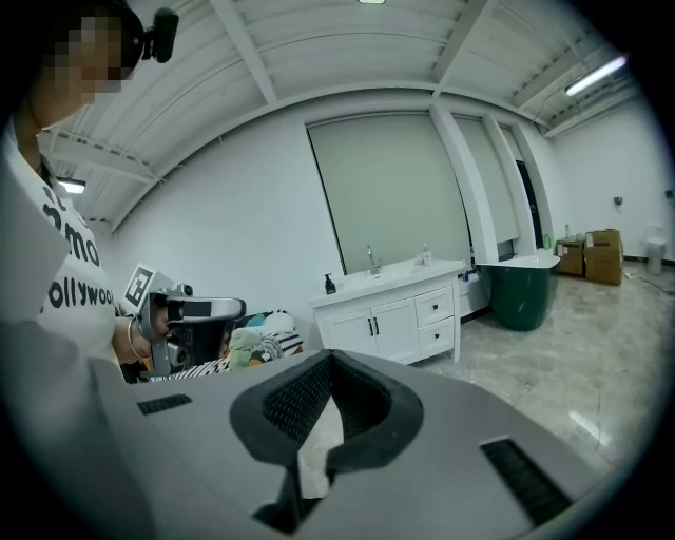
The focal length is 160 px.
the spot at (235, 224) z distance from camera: 1.38 m
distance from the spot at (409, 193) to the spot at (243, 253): 1.79 m
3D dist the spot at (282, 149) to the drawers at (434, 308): 1.90 m
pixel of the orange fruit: not found
